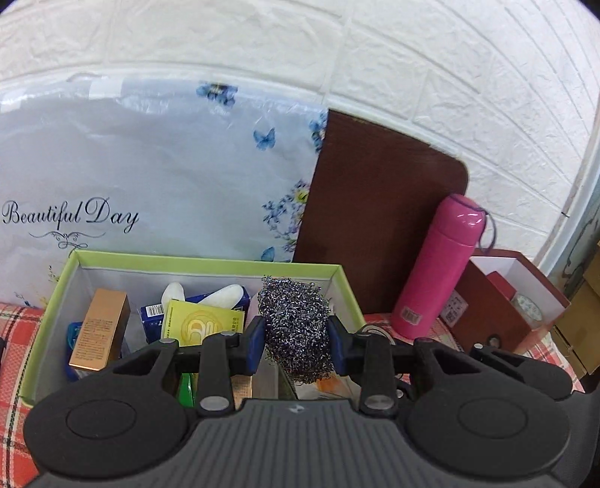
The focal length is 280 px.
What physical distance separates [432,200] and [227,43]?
27.3 cm

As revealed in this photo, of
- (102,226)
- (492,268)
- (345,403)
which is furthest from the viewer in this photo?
(492,268)

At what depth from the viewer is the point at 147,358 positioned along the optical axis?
0.084m

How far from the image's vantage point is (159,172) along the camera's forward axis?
0.663 ft

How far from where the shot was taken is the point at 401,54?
0.206 m

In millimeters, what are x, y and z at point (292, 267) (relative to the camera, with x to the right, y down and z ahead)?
(-4, 14, 278)

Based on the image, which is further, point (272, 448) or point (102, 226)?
point (102, 226)

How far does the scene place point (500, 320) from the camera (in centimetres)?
29.0

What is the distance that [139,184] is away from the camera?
20.2 cm

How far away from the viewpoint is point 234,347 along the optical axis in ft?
0.340

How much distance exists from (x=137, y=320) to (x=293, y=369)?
21.9 centimetres

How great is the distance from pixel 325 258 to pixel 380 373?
9.21 inches

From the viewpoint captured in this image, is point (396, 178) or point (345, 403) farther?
point (396, 178)

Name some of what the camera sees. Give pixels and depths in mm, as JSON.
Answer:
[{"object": "yellow packet", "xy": [199, 323], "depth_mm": 212}, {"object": "green box", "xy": [210, 263], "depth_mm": 252}, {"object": "glossy pink flask", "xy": [439, 263], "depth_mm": 294}, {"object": "brown board", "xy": [375, 210], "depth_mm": 285}, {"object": "wiry steel scourer", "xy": [298, 327], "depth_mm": 137}, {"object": "gold carton", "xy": [101, 327], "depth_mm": 171}]

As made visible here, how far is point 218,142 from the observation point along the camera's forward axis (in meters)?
0.203

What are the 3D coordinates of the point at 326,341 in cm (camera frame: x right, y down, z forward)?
(1.5, 4.3, 13.2)

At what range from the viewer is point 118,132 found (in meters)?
0.171

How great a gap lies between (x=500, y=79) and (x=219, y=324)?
0.433 metres
